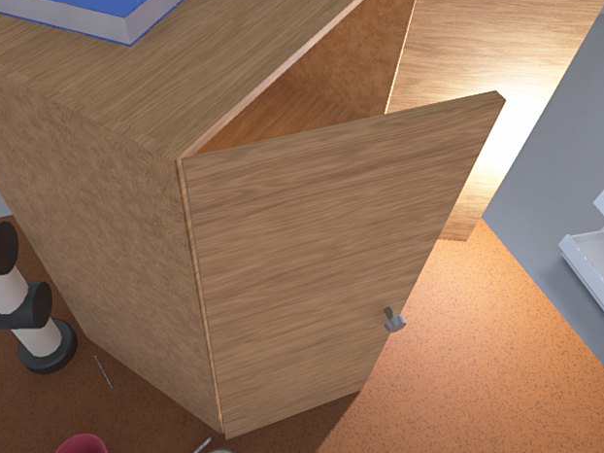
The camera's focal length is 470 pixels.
Query: Please tell me the depth of the spot at pixel [119, 368] as seen from the camera. Answer in inches.
Result: About 33.4 inches
Query: Please tell me the depth of the spot at pixel [342, 106] as seen from the camera. Answer in inches.
Result: About 33.8 inches
Query: Please tell me the depth of the spot at pixel [462, 231] as seen from the camera. Answer in inches.
Result: About 42.3 inches
Query: Please tell me the depth of the spot at pixel [266, 415] as seen from the camera. Answer in inches.
Result: About 30.4 inches
